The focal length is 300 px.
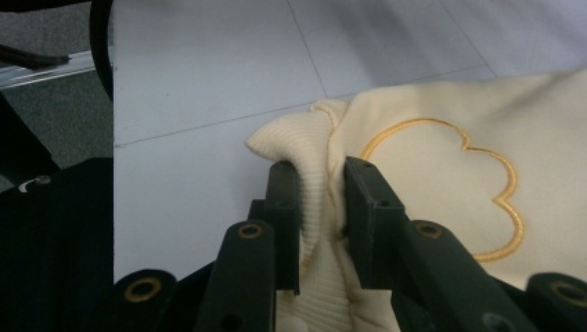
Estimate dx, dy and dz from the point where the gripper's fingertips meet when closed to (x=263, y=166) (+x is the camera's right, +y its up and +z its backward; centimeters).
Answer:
(-2.2, 0.6, -2.7)

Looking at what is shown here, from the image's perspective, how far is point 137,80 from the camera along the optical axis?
16.2 centimetres

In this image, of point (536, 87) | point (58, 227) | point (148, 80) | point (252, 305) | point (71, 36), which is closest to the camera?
point (252, 305)

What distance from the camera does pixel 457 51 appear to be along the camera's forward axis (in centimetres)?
17.0

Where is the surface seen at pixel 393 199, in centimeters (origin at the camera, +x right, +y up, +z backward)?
(2.5, -0.9, -7.5)

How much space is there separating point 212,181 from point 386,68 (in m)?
0.11

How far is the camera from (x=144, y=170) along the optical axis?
0.455 feet

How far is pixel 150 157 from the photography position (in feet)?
0.47

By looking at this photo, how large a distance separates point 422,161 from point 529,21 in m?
0.15

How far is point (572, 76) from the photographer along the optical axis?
128 millimetres

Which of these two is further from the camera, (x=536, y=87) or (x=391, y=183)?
(x=536, y=87)

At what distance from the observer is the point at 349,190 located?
3.53 inches

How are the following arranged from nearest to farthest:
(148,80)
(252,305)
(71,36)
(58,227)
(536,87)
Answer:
(252,305), (536,87), (148,80), (58,227), (71,36)

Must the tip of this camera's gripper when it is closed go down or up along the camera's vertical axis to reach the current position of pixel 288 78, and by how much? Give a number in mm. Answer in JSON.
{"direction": "up", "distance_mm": 54}

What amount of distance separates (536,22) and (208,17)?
0.20m

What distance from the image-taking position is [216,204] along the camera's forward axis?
132 mm

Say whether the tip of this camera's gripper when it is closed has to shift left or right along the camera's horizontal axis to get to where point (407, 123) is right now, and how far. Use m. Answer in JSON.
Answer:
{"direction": "right", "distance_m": 0.033}

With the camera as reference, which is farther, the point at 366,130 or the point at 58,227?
the point at 58,227

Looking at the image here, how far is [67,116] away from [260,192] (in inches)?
41.38

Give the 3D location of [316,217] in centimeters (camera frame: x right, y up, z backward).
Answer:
(0.7, -1.5, -8.9)

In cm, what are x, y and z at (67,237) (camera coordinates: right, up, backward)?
(-14.6, -4.7, -19.3)

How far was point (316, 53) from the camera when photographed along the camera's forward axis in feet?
0.56

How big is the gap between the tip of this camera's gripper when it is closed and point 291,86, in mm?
69

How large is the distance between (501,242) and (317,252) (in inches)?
2.11

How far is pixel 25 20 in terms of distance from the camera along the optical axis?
3.603 feet

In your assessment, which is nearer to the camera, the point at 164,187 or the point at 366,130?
the point at 366,130

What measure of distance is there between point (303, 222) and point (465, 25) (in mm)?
169
